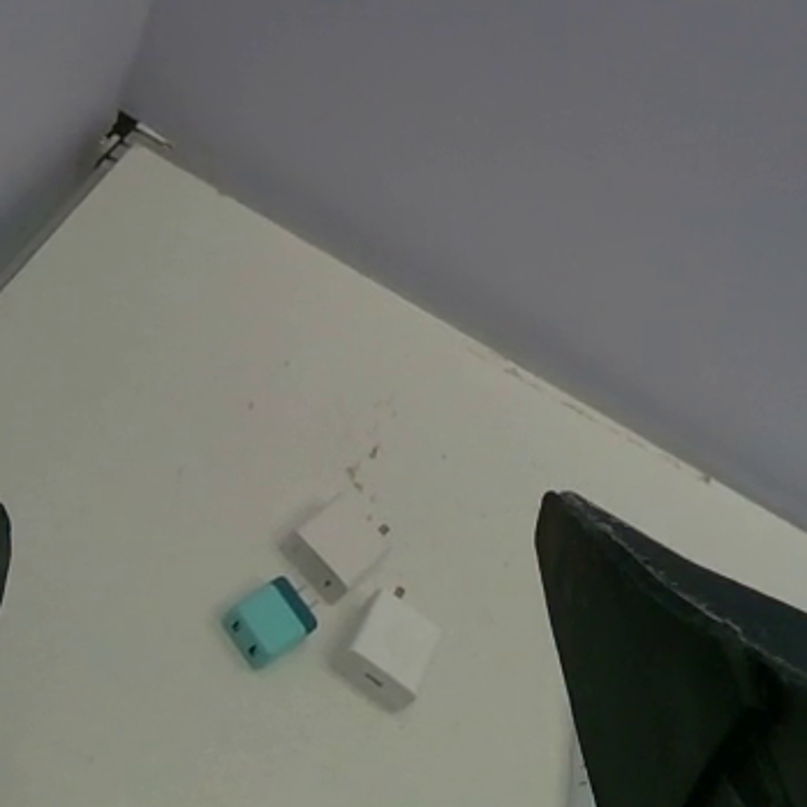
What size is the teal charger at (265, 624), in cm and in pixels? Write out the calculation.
Real size ~ 4.7 cm
Edge pixels: (237, 644), (301, 601)
Apparent size = sqrt((301 - 237)**2 + (644 - 601)**2) = 77 px
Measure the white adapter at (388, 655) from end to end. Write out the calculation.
Real size ~ 6.1 cm
Edge pixels: (368, 693), (414, 610)
Apparent size = sqrt((414 - 368)**2 + (693 - 610)**2) = 95 px
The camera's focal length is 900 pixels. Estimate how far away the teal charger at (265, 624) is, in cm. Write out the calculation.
Distance from the camera = focal length * real size / apparent size = 900 * 4.7 / 77 = 54.9 cm
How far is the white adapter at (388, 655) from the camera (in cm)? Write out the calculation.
Distance from the camera = focal length * real size / apparent size = 900 * 6.1 / 95 = 57.8 cm
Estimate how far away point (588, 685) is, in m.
0.123
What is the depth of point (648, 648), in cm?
10.2
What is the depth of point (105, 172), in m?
0.802
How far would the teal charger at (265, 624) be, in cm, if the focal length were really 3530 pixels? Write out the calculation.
Distance from the camera = focal length * real size / apparent size = 3530 * 4.7 / 77 = 215.5 cm
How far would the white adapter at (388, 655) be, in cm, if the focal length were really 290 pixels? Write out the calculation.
Distance from the camera = focal length * real size / apparent size = 290 * 6.1 / 95 = 18.6 cm
